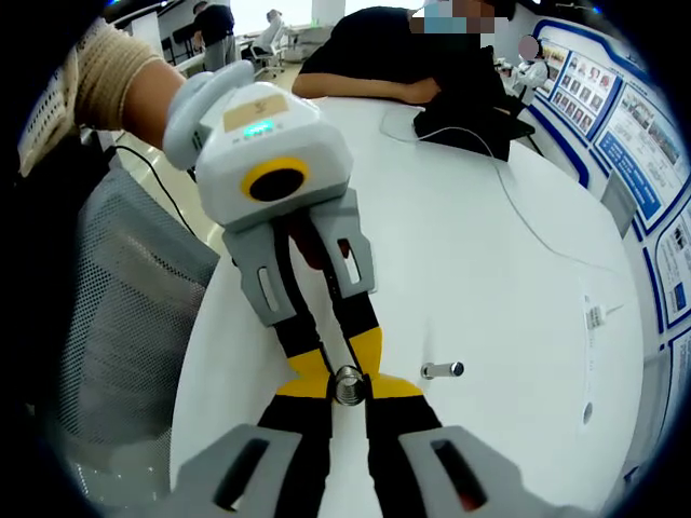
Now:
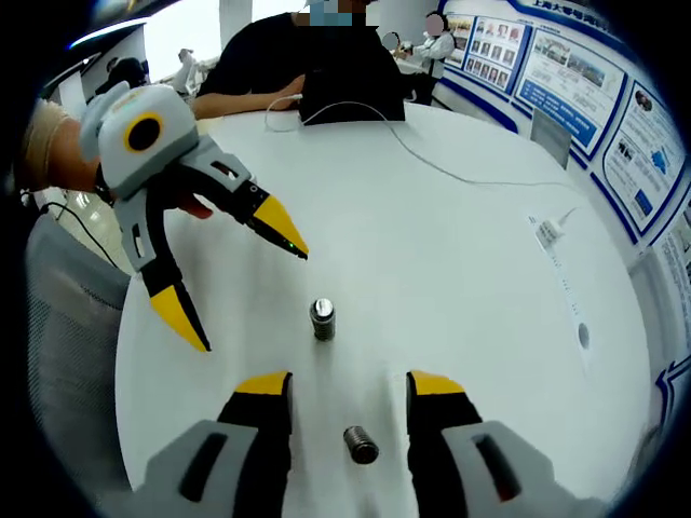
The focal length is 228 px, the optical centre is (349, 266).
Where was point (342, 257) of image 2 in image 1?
[447, 303]
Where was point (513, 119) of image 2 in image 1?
[587, 167]
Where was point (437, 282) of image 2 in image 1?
[508, 343]
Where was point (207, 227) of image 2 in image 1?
hidden
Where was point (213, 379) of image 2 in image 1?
hidden
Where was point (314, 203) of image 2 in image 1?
[429, 239]
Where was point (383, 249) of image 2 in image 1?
[478, 304]
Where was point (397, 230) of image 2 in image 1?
[491, 288]
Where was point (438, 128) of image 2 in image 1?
[533, 178]
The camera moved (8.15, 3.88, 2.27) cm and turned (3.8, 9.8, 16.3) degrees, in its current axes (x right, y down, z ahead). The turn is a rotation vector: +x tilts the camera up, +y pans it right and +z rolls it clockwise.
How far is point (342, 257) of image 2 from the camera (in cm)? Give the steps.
Same point in image 1: (447, 303)
Lens distortion: too large to triangulate
Depth ≈ 21.8 cm
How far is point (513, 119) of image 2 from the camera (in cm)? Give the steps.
Same point in image 1: (587, 167)
Lens distortion: too large to triangulate
Depth ≈ 164.8 cm
